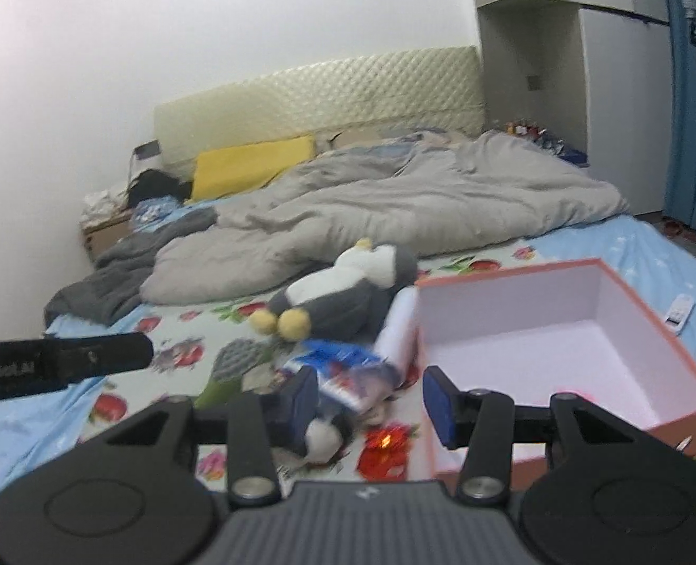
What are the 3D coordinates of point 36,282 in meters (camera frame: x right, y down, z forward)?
(-1.459, 0.001, 1.401)

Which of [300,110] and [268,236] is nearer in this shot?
[268,236]

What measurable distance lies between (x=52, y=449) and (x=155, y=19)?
2234 millimetres

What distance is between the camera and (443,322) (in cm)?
60.6

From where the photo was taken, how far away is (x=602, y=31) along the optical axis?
53.77 inches

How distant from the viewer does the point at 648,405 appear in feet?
1.276

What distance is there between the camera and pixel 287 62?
74.52 inches

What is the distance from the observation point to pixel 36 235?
4.646 feet

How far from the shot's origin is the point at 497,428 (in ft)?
0.246

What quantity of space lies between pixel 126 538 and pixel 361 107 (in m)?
2.144

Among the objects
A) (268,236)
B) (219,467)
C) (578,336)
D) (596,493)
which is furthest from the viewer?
(268,236)

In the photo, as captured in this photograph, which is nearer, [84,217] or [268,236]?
[268,236]

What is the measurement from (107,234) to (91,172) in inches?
17.39

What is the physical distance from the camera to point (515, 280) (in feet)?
1.848

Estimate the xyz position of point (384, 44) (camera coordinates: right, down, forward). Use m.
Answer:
(0.183, -1.318, 1.870)

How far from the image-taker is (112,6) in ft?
5.176

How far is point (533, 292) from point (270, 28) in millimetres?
2004

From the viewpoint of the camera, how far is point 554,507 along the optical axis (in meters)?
0.046

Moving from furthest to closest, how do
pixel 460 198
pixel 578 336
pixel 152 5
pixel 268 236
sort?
1. pixel 152 5
2. pixel 268 236
3. pixel 460 198
4. pixel 578 336

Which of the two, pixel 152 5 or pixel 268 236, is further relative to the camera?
pixel 152 5

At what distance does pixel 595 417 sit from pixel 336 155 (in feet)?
3.978

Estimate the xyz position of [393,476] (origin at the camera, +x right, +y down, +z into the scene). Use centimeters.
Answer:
(4.8, 21.5, 39.4)

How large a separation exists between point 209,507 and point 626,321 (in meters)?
0.588
